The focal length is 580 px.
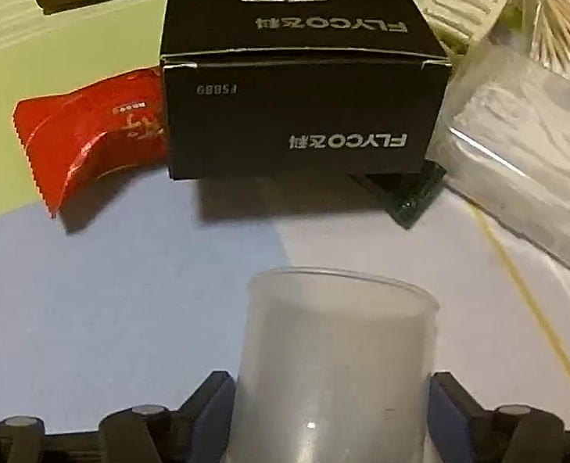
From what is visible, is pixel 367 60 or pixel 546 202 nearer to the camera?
pixel 367 60

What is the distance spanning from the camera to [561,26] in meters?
0.231

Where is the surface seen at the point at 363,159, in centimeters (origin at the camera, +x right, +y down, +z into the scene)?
(2.4, -2.2, 17.5)

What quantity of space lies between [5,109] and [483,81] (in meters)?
0.196

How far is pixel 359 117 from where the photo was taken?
16.2 cm

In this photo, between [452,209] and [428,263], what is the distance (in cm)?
2.5

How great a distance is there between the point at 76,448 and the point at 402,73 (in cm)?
12.2

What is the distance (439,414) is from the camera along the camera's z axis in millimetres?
128

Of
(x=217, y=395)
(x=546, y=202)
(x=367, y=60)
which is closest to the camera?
(x=217, y=395)

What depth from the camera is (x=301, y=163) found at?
173 millimetres

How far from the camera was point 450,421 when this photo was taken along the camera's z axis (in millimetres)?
118

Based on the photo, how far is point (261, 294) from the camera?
0.487 feet

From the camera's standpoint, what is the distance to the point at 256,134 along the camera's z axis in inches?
6.39

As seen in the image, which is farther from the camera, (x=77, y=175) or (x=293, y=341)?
(x=77, y=175)

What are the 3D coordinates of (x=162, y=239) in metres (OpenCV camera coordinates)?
(-0.042, 0.003, 0.197)

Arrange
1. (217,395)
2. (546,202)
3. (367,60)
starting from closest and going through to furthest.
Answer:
1. (217,395)
2. (367,60)
3. (546,202)

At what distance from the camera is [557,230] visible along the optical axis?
0.183 meters

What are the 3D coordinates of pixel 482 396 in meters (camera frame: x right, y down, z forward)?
(0.061, 0.052, 0.170)

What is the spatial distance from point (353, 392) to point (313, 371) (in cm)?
1.0

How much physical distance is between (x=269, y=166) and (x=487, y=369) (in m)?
0.094

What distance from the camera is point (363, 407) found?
0.128 metres

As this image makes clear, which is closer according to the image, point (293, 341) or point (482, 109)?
point (293, 341)

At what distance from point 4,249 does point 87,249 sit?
0.108 ft
